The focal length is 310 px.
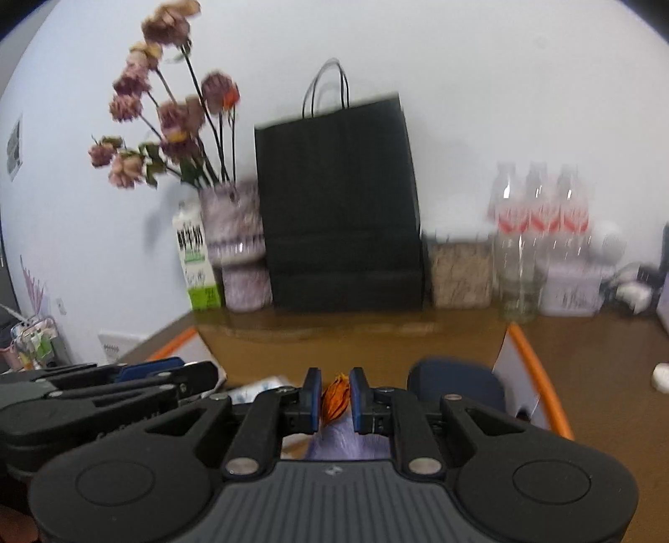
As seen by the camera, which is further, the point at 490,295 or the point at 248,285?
the point at 248,285

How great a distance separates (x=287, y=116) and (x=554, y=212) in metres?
0.51

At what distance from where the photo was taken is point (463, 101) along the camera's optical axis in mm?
420

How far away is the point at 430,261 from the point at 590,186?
359mm

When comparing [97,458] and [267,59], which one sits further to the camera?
[267,59]

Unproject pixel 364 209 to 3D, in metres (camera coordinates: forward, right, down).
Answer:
(0.439, 0.043, -0.135)

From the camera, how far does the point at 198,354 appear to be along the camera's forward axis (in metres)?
0.32

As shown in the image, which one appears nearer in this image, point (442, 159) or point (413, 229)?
point (413, 229)

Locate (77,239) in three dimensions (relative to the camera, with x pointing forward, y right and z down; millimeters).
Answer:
(881, -1003, -243)

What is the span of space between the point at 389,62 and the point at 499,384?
1.772ft

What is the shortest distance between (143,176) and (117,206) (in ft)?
1.40

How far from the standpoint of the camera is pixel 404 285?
45.6 centimetres

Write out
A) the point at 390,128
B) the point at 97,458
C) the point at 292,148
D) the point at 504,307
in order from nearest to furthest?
the point at 97,458 < the point at 390,128 < the point at 504,307 < the point at 292,148

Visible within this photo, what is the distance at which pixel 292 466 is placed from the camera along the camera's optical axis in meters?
0.06

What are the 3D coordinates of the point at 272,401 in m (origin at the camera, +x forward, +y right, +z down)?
(0.089, -0.019, 0.030)

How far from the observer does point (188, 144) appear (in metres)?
0.41

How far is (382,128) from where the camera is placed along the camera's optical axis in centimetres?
38.5

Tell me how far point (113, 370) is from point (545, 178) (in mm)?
624

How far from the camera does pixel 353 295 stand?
1.602 ft

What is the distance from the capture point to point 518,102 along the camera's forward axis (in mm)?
386

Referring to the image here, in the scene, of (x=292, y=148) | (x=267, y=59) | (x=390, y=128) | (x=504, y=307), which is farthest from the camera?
(x=267, y=59)

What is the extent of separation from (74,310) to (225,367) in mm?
1299

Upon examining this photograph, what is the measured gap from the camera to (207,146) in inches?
19.04
